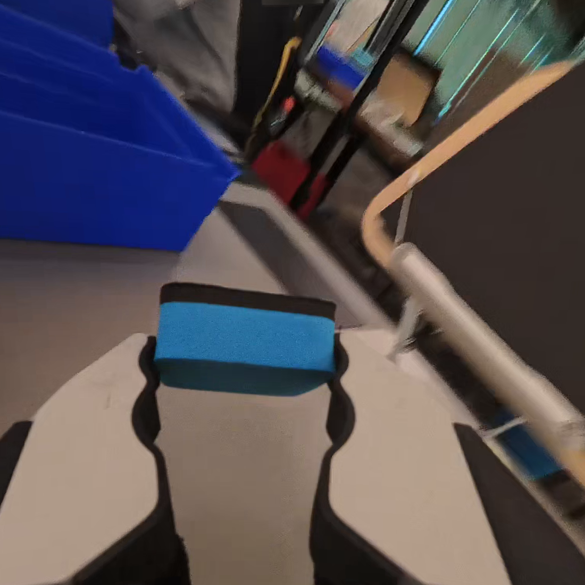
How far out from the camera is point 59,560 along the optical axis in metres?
0.05

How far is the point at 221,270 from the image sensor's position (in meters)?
0.48

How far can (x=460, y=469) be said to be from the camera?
3.10 inches

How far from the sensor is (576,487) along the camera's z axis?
7.181 ft

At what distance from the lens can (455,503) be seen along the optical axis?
0.07 metres

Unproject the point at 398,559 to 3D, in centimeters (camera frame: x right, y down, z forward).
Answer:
(1.6, 4.1, 6.0)

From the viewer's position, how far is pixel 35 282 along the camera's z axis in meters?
0.31

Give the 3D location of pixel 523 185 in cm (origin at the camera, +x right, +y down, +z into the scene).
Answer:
(19.2, -8.2, 41.4)

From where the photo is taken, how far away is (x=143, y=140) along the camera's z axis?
51.8cm

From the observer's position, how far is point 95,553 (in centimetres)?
5.5

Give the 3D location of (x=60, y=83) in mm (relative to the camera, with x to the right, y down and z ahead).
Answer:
(-245, -209, 470)

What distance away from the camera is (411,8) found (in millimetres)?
1045

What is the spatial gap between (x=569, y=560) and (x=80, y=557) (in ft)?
0.24
